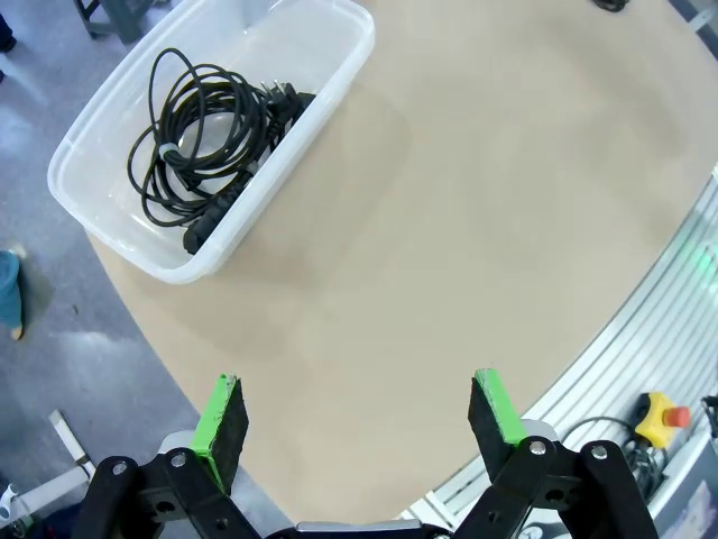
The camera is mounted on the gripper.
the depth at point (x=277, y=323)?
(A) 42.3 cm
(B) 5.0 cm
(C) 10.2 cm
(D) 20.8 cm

A

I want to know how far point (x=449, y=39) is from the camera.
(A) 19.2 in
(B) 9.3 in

A

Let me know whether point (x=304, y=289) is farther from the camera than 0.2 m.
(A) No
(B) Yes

B

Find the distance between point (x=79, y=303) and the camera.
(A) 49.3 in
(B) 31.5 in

A

